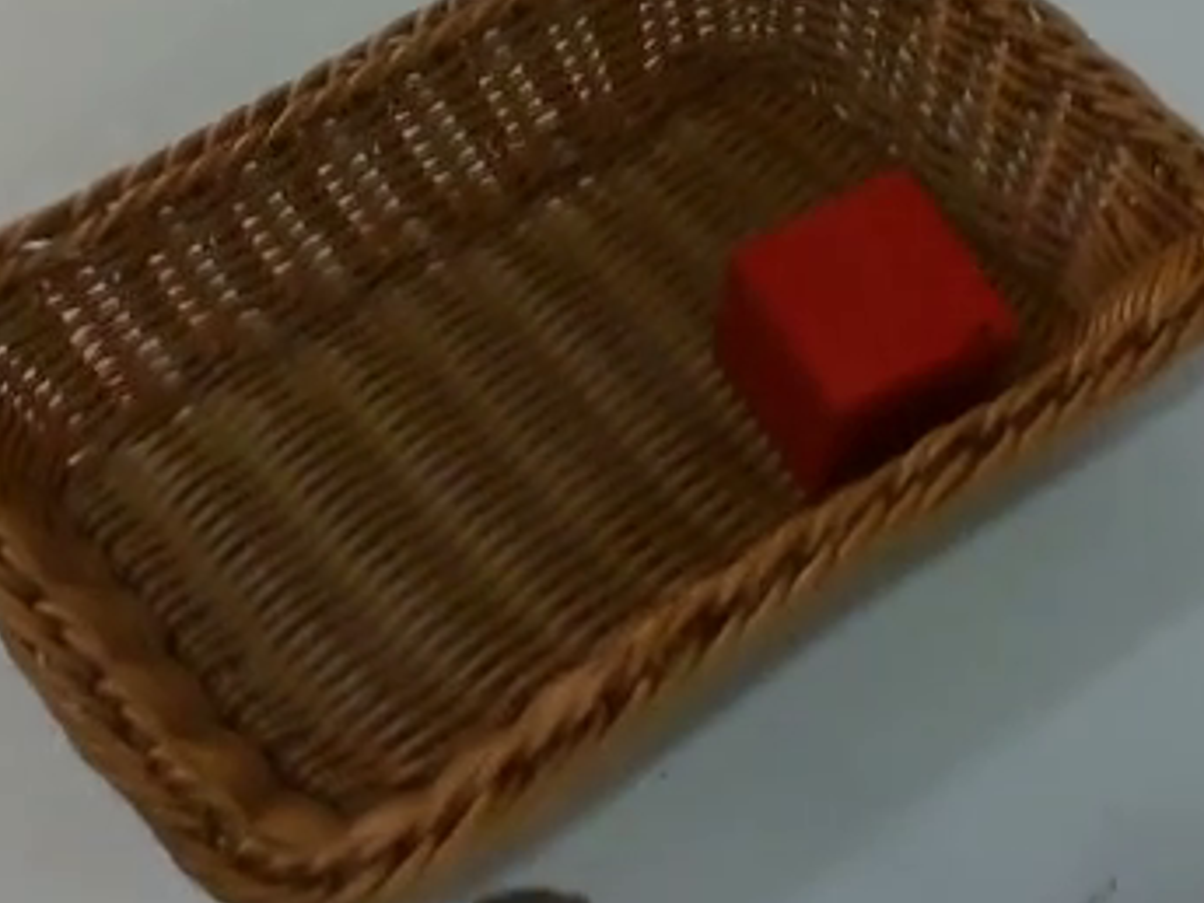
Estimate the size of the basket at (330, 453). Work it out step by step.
Physical size: about 29.3 cm
Opposite edges: (33, 674), (1041, 2)
Size in pixels = sqrt((1041 - 33)^2 + (674 - 2)^2) = 1211 px
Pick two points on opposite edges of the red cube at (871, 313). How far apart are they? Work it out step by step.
Physical size: about 6.4 cm
Opposite edges: (746, 398), (967, 250)
Size in pixels = sqrt((967 - 746)^2 + (398 - 250)^2) = 266 px
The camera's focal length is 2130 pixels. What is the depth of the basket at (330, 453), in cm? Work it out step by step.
Depth = focal length * physical size / size in pixels = 2130 * 29.3 / 1211 = 51.5 cm
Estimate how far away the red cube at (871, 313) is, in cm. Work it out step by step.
Depth = focal length * physical size / size in pixels = 2130 * 6.4 / 266 = 51.2 cm
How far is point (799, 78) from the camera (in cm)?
58.9
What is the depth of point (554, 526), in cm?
51.3
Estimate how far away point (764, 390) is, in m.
0.508
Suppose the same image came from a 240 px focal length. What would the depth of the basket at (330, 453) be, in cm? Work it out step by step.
Depth = focal length * physical size / size in pixels = 240 * 29.3 / 1211 = 5.8 cm
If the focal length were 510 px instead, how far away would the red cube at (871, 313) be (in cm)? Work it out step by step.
Depth = focal length * physical size / size in pixels = 510 * 6.4 / 266 = 12.3 cm
